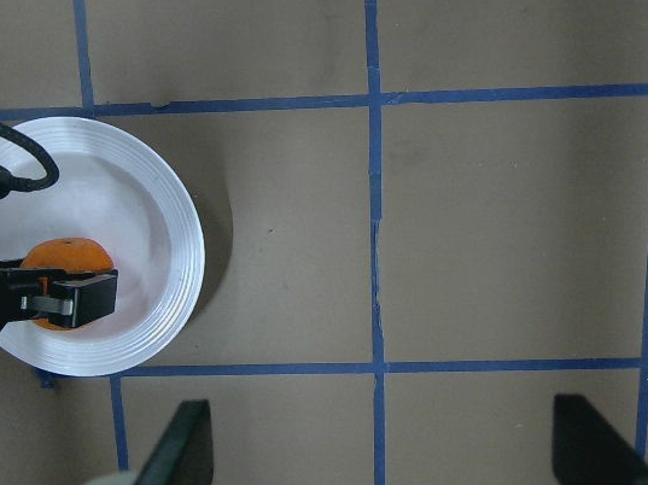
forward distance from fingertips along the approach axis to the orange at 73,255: 28.7 cm.
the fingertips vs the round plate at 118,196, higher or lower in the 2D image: Lower.
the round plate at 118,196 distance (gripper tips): 38.4 cm.
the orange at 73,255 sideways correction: Left 22.4 cm.
